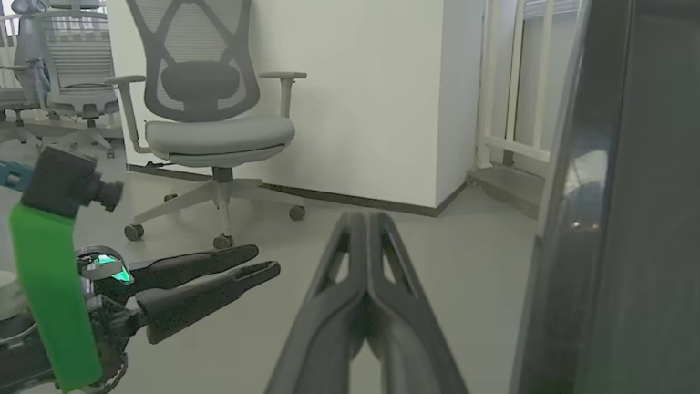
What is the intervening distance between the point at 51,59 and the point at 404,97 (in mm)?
2690

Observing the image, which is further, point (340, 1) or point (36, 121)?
point (36, 121)

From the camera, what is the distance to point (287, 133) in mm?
1564

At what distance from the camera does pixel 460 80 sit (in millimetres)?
1757

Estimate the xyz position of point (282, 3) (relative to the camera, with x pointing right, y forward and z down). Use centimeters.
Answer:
(-26.5, 171.7, -77.6)

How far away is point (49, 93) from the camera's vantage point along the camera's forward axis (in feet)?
10.235

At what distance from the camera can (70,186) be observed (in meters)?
0.232

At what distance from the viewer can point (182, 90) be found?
176.6 centimetres

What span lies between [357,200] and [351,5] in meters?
0.783

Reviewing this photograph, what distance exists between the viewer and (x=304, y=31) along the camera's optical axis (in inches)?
67.69

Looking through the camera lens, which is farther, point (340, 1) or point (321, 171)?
point (321, 171)

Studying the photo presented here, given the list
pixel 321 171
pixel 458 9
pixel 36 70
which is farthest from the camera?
pixel 36 70

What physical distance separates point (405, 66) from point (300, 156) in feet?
2.023

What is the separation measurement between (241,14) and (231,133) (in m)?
0.575

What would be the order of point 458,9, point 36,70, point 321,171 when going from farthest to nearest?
point 36,70 > point 321,171 > point 458,9

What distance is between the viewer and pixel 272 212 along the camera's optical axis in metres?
1.876

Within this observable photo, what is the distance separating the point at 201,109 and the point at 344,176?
0.650 meters

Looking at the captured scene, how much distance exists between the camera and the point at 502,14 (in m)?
1.806

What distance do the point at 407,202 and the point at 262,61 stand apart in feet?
2.797

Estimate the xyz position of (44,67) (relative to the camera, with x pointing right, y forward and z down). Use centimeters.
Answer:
(-212.2, 300.8, -90.0)

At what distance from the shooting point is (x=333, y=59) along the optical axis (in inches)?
67.35

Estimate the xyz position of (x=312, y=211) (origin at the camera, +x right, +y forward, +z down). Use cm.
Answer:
(-14.7, 187.4, 5.5)
